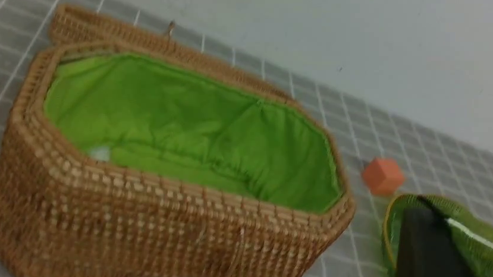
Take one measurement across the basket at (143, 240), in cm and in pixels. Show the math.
True span ~ 27.0 cm
Opposite edges: (3, 136), (354, 203)
Span in pixels = sqrt((354 - 3)**2 + (203 - 136)**2) = 357 px
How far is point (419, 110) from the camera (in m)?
0.896
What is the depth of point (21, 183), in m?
0.353
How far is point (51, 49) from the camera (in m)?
0.419
